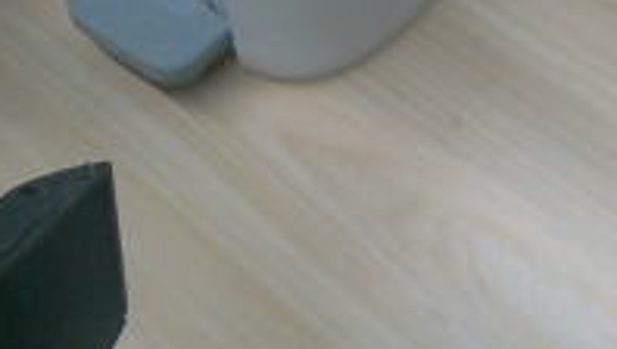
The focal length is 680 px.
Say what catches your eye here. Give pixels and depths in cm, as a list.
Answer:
- pedal (144, 20): 28.8 cm

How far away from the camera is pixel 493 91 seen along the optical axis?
0.999ft

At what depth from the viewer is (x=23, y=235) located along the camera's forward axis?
72mm

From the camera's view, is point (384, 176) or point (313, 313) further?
point (384, 176)

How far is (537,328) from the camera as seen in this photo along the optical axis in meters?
0.252

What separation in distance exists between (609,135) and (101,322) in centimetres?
26.4

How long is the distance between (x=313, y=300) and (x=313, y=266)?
14 millimetres

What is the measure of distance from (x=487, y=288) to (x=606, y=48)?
0.143m

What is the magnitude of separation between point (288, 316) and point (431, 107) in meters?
0.112

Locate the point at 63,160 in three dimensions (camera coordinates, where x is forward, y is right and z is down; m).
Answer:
(0.289, -0.099, -0.006)

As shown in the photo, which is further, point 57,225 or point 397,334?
point 397,334

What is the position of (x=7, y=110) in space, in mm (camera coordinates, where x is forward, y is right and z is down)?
(301, -127, -28)

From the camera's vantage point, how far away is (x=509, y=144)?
0.952 ft

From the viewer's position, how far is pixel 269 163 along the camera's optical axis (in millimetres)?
287

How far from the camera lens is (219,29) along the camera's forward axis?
0.290m

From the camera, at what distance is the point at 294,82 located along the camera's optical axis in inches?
12.08

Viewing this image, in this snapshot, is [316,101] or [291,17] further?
[316,101]

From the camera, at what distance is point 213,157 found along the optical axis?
289 millimetres
